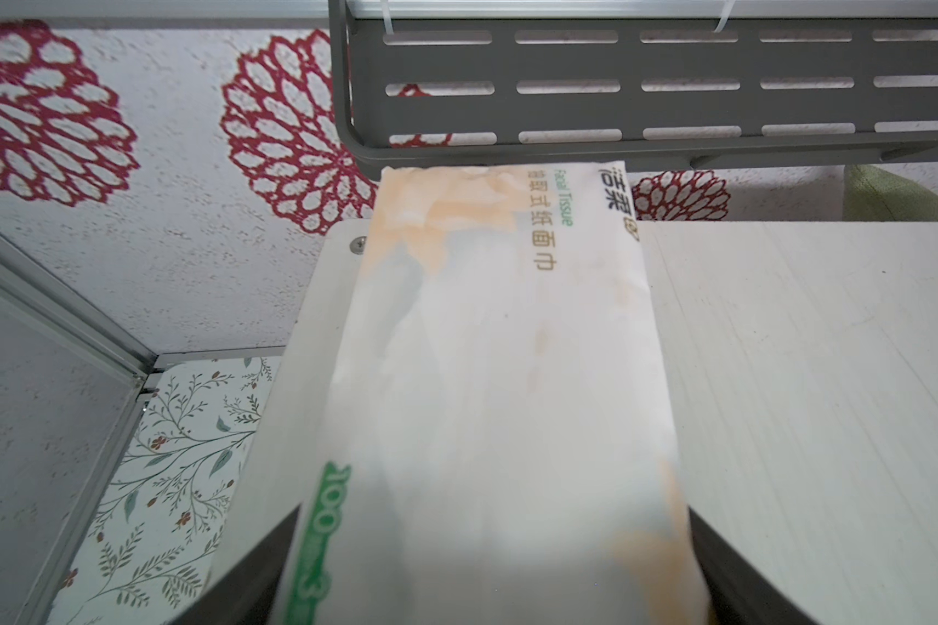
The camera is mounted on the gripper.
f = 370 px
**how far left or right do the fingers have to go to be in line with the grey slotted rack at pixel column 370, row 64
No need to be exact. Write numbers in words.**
left by nine centimetres

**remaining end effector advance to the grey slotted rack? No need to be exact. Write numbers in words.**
twenty-two centimetres

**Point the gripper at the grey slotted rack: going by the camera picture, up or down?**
up

